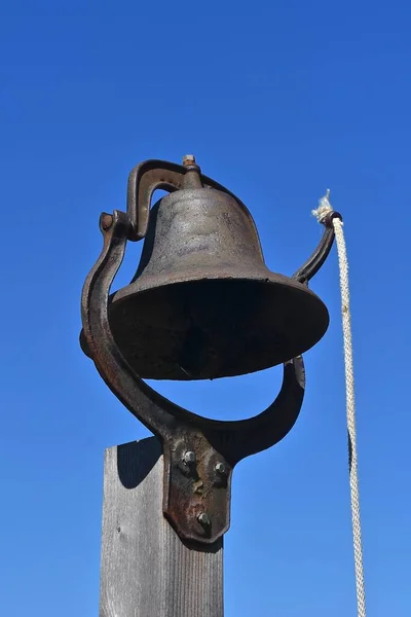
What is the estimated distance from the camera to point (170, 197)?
321 cm

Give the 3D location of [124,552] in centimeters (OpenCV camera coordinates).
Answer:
(-23, 69, 273)

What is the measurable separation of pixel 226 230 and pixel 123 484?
0.87m

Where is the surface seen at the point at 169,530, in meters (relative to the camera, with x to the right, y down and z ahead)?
(-0.10, 0.60, 2.62)

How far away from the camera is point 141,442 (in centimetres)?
282

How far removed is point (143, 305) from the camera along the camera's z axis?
130 inches

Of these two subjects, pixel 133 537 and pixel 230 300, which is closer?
pixel 133 537

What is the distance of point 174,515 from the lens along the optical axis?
2.63m

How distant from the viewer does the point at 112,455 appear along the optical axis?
2926mm

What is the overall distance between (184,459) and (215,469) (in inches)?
4.9

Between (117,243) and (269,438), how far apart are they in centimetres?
77

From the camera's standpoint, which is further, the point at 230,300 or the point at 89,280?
the point at 230,300

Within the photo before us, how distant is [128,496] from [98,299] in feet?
1.87

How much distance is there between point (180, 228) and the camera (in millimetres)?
3115

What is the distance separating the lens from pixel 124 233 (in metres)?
2.85

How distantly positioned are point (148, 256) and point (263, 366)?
1.88ft

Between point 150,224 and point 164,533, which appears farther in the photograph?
point 150,224

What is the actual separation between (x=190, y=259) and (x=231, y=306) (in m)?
0.43

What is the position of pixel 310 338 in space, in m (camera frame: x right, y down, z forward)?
(0.35, 0.10, 3.20)

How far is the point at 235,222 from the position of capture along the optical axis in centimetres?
321

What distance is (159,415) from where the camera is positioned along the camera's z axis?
2.70 meters
